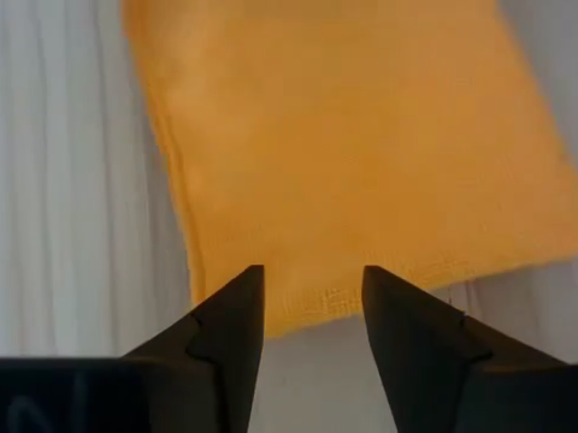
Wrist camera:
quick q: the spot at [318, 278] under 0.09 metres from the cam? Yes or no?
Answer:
no
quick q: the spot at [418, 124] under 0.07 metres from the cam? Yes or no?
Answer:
no
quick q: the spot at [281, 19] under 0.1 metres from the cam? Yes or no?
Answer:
no
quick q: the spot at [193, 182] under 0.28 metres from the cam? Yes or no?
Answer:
yes
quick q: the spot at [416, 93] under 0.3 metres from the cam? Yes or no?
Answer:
yes
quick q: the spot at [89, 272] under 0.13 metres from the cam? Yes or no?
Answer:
no
